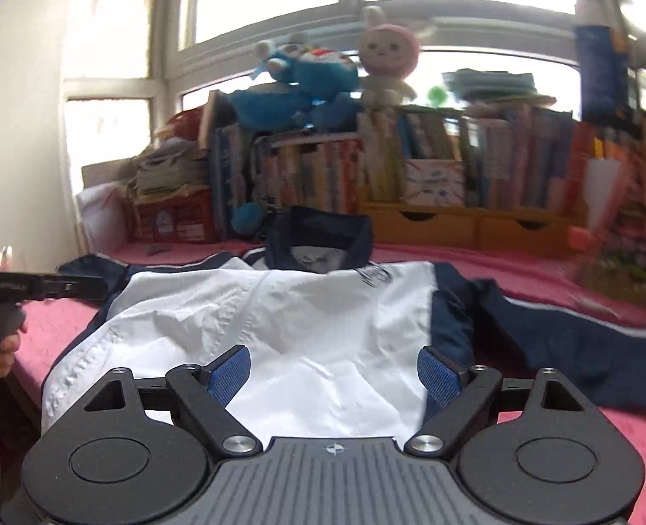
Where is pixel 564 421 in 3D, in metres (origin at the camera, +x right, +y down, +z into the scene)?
(0.055, 0.036, 0.051)

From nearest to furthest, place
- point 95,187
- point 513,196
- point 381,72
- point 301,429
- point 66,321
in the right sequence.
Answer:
point 301,429 < point 66,321 < point 513,196 < point 381,72 < point 95,187

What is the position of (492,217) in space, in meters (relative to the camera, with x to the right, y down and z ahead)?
(0.326, -0.089, 0.550)

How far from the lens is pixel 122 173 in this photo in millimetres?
846

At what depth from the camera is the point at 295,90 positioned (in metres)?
0.658

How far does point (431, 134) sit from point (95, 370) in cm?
69.7

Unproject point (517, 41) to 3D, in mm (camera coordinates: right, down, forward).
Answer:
(469, -556, 537)

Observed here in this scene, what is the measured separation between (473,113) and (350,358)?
554 mm

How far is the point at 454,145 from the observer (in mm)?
603

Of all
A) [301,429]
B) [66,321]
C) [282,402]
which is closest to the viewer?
[301,429]

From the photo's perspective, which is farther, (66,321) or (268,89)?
(268,89)

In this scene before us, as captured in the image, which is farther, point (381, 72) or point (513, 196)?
point (381, 72)

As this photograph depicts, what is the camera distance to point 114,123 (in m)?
0.799

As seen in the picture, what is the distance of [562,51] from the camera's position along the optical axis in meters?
0.493

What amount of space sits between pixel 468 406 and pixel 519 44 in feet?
2.857

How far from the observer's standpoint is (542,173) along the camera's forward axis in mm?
520

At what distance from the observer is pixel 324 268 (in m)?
0.510

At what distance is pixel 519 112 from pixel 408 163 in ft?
0.860

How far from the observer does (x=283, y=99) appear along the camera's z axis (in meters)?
0.653

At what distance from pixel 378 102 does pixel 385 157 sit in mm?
129

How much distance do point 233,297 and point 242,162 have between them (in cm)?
48.7

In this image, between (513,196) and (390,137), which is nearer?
(513,196)

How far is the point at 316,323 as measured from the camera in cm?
30.9
